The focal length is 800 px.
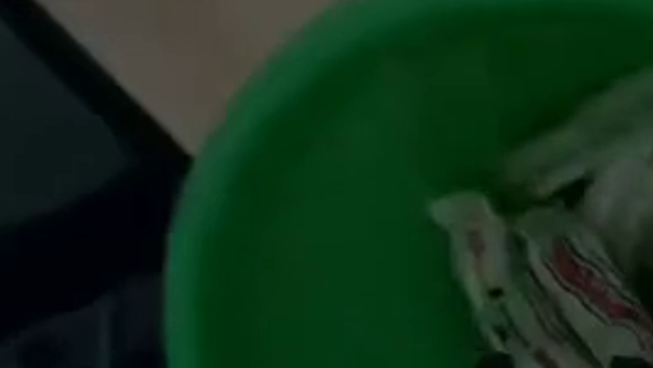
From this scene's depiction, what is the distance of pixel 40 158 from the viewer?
14.99 inches

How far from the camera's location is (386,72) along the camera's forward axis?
0.492 feet

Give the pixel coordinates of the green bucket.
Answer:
(290, 293)

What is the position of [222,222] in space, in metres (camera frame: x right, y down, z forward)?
(-0.019, 0.008, 0.163)

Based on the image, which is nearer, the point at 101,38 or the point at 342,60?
the point at 342,60

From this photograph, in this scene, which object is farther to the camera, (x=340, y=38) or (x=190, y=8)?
(x=190, y=8)

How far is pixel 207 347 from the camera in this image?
6.84 inches

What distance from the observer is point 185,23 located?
32.5cm

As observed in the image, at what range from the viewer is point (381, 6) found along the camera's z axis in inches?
5.19

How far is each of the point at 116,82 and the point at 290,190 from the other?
0.200 meters

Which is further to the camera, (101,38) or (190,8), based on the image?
(101,38)

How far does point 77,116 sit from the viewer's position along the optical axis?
14.38 inches

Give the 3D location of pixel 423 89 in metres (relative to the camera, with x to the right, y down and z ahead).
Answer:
(0.019, -0.018, 0.158)

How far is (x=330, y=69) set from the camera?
5.57 inches

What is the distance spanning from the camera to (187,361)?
175 millimetres

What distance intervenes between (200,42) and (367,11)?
0.651ft

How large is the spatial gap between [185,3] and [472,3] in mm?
215

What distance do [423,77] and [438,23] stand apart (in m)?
0.023
